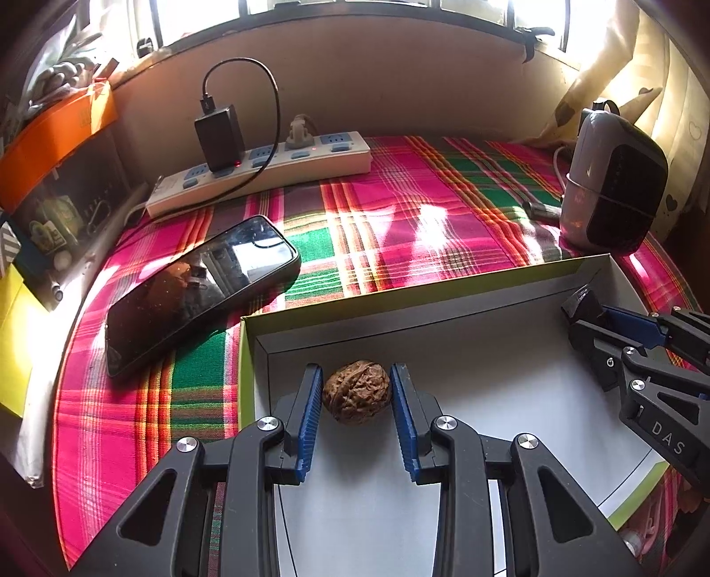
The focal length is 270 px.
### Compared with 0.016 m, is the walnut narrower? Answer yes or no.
no

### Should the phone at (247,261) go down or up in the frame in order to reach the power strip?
up

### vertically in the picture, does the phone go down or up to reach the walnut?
down

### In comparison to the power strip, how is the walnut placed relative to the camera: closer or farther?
closer

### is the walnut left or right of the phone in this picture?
right

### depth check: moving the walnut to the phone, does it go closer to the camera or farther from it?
farther

